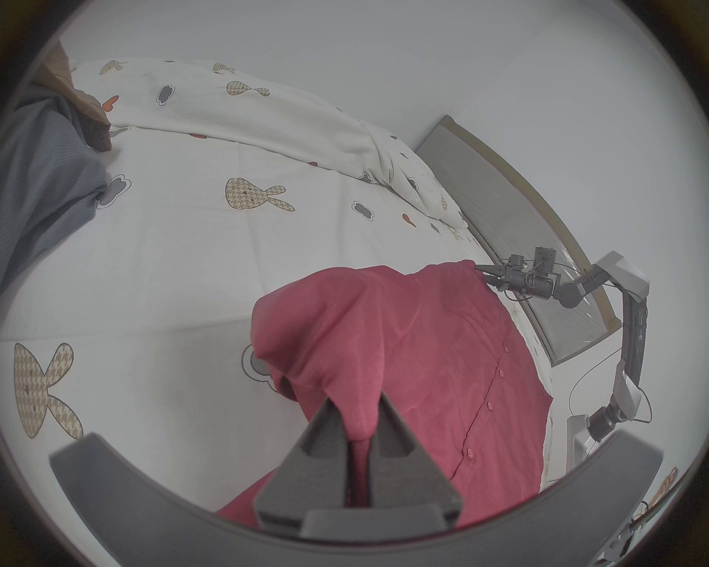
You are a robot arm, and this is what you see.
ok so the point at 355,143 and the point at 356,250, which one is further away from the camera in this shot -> the point at 355,143
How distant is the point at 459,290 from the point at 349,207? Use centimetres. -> 25.1 centimeters
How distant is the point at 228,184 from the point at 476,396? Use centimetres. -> 39.6 centimeters
